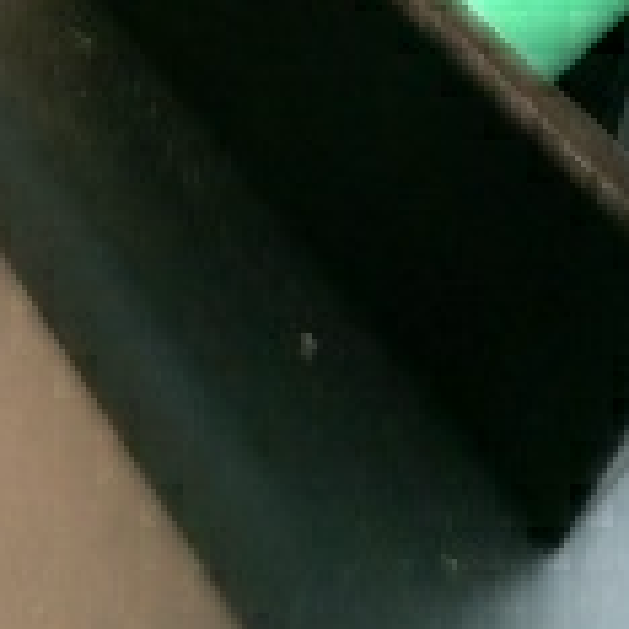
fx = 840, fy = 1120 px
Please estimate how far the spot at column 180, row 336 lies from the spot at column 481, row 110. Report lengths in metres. Just about 0.038 m.
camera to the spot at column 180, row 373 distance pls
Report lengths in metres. The camera is 0.090 m from the spot at column 180, row 373.
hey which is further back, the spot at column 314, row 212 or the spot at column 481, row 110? The spot at column 314, row 212 is more distant.
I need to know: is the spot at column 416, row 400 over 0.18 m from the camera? No
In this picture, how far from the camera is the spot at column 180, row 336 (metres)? Looks like 0.095 m.
